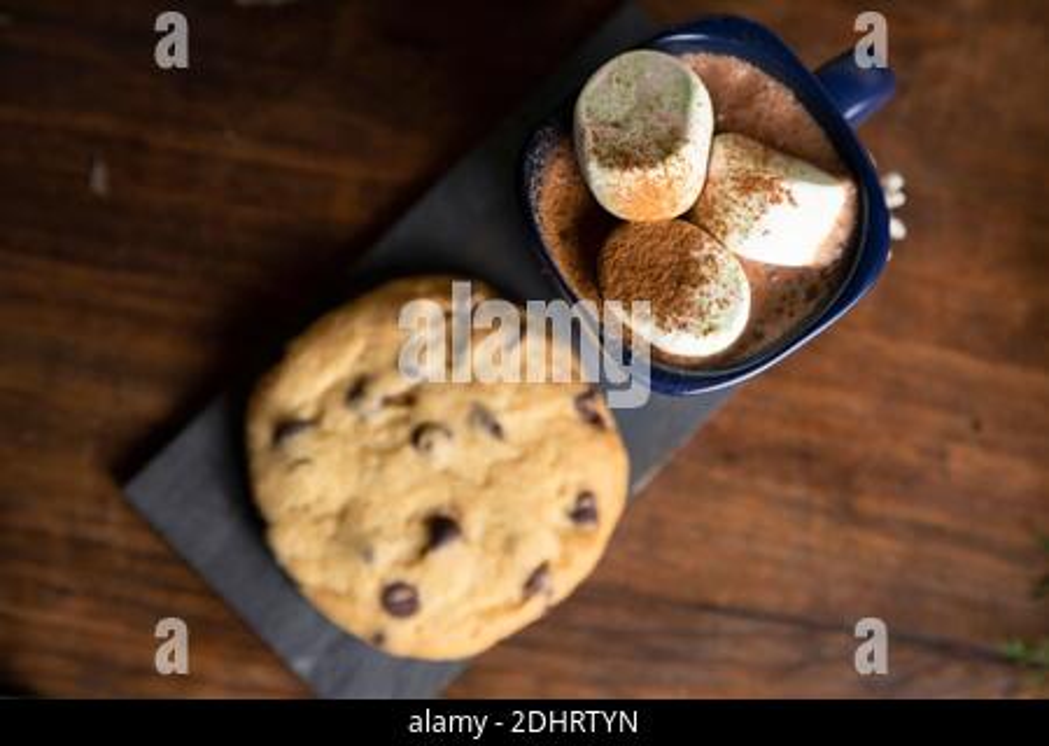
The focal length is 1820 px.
Along the camera's viewing axis, the chocolate chip cookie at (x=430, y=483) is 46 centimeters out.
The physical width of the blue mug at (x=831, y=110) comes out to 8 centimeters.
To fit around the chocolate chip cookie at (x=430, y=483), the fingers should spread 10 centimeters.
The marshmallow at (x=644, y=136) has a width of 3 centimeters.
The distance between the lens and the marshmallow at (x=644, y=136) is 42 centimeters.
